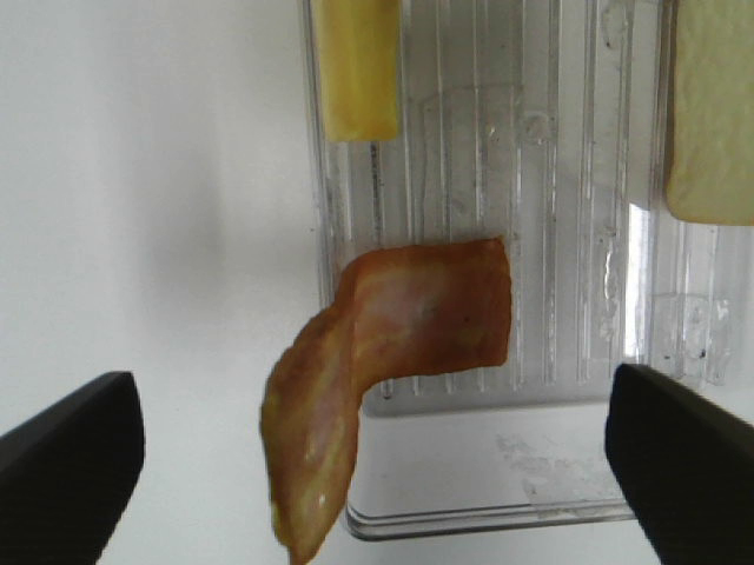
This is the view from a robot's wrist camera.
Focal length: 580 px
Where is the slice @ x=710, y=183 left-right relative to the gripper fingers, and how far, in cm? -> right by 9.3 cm
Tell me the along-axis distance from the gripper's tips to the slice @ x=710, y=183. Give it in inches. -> 2.2 in
